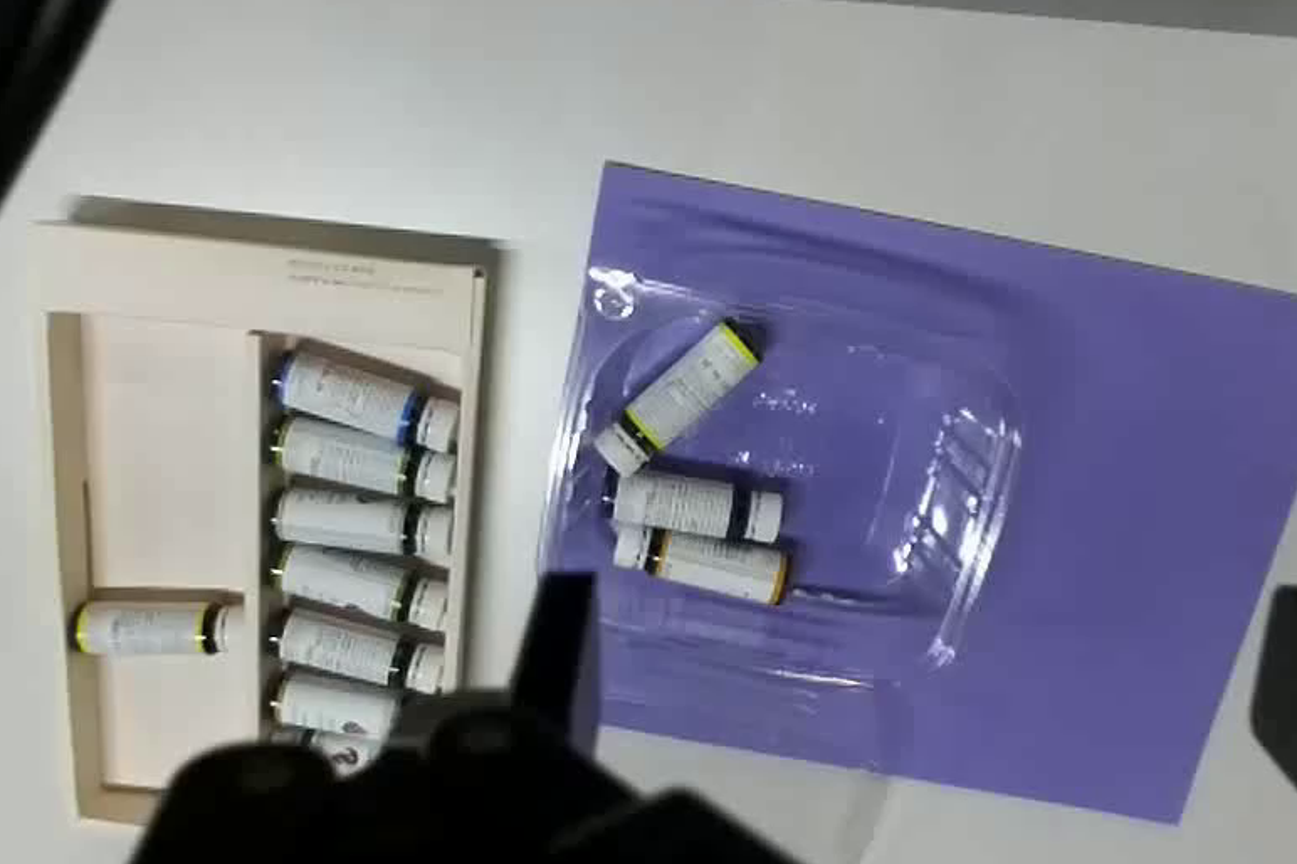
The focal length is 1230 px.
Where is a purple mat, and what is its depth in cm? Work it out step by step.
Pixel: (1155, 429)
Endpoints: (878, 770), (981, 235)
Size in pixels = sqrt((981 - 878)^2 + (770 - 235)^2) = 545 px
Real size: about 25.9 cm
Depth = focal length * real size / size in pixels = 1230 * 25.9 / 545 = 58.5 cm
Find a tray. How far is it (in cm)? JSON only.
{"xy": [261, 278], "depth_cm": 50.3}
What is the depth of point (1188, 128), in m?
0.510
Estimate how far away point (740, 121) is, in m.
0.509
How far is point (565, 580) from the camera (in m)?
0.153
